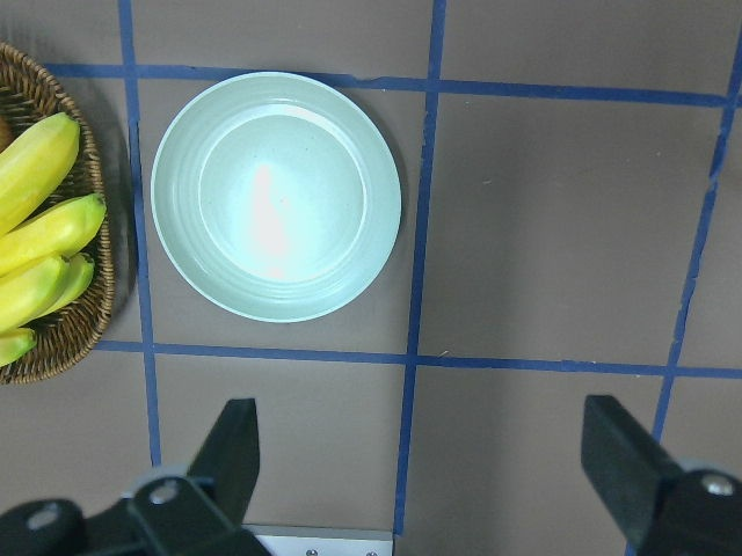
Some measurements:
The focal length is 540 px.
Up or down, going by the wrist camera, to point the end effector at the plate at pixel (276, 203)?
Up, in the camera frame.
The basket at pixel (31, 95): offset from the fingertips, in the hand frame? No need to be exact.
29 cm left, 12 cm up and 28 cm forward.
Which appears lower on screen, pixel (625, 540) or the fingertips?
In the image, pixel (625, 540) appears lower than the fingertips.
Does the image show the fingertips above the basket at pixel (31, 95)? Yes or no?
No.
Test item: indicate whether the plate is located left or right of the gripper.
Left.
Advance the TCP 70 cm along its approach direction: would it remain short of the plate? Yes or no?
No
